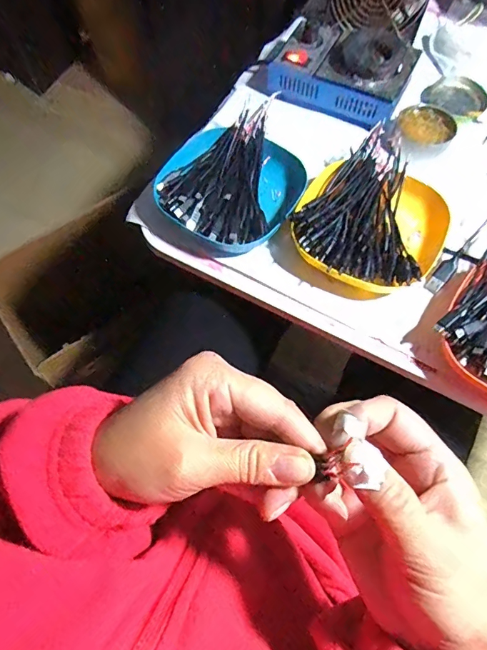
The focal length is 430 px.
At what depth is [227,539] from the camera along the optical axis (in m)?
0.28

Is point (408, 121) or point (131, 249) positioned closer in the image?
point (408, 121)

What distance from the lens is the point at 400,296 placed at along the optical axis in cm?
42.2

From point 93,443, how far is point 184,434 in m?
0.05

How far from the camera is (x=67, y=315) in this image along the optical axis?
2.630 feet

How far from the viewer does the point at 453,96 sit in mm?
539

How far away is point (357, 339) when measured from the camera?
39.9cm

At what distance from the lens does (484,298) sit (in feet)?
1.25

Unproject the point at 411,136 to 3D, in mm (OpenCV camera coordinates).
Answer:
(185, -206, 497)

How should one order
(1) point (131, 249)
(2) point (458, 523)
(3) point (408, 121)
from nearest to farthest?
1. (2) point (458, 523)
2. (3) point (408, 121)
3. (1) point (131, 249)

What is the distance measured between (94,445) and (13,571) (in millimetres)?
66

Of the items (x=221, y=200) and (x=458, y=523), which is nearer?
(x=458, y=523)

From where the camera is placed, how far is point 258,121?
46.9 centimetres

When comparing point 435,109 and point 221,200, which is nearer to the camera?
point 221,200

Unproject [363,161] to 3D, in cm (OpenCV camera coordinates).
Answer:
(11.8, -16.1, 44.3)

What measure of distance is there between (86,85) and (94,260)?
25.32 inches

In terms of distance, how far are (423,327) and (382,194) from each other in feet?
0.46

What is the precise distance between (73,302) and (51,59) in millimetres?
673

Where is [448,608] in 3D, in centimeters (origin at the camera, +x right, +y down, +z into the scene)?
(8.8, 12.2, 17.9)

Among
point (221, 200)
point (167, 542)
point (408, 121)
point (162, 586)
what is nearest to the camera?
point (162, 586)

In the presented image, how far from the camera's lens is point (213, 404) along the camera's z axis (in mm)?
198

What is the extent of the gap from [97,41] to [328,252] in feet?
3.22

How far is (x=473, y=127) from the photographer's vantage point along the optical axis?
1.687 feet
